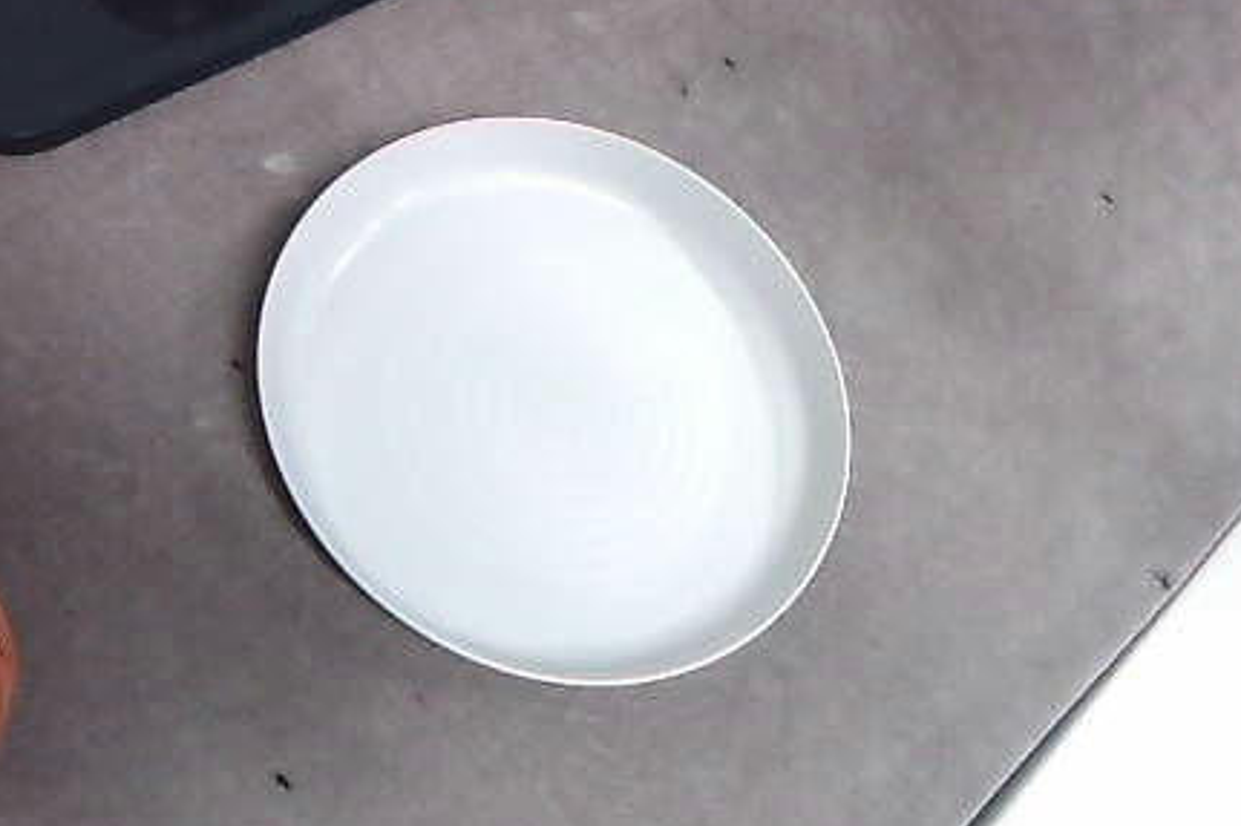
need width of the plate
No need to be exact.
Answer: I'd estimate 19 centimeters.
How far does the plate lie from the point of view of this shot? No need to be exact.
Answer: Its depth is about 41 centimeters.
